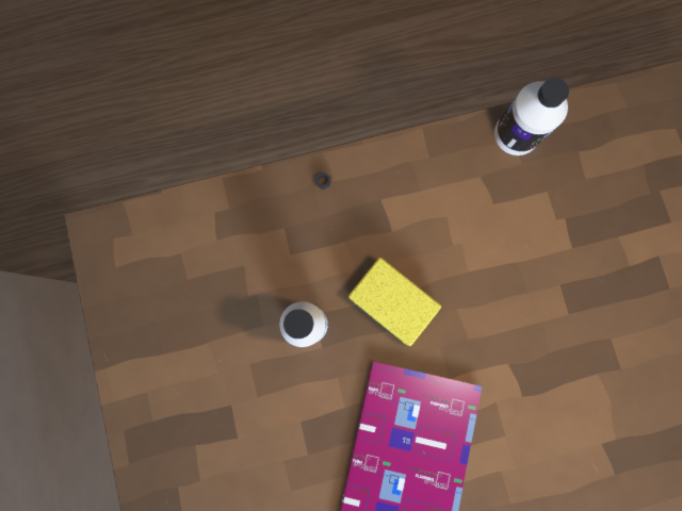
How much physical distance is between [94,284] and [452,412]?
1.600 ft

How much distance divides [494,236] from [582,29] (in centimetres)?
139.7

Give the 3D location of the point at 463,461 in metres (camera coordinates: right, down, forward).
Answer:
(0.149, 0.252, 0.652)

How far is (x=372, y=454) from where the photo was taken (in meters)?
0.654

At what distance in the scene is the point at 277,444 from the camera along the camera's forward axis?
0.668 metres

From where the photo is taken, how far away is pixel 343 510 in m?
0.645

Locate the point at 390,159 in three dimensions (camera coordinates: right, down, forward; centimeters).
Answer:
(6.7, -13.0, 71.6)

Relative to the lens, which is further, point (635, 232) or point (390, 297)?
point (635, 232)

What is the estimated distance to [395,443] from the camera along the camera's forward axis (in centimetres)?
65.5

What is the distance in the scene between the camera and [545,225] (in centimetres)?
70.3

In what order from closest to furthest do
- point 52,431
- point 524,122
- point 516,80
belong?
point 524,122, point 52,431, point 516,80

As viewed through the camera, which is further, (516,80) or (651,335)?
(516,80)

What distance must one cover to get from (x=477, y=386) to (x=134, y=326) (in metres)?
0.444

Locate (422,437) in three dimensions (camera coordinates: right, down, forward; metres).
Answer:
(0.100, 0.224, 0.656)

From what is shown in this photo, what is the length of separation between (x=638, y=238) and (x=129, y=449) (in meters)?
0.709

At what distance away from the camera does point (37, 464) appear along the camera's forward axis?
918 millimetres

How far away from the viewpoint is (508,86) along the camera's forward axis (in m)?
1.722

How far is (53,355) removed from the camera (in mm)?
1053

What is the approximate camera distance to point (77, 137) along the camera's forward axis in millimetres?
1709

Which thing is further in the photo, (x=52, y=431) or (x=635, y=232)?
(x=52, y=431)

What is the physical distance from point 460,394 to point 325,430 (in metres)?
0.175

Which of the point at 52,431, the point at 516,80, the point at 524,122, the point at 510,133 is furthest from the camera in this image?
the point at 516,80

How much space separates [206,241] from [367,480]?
365 mm
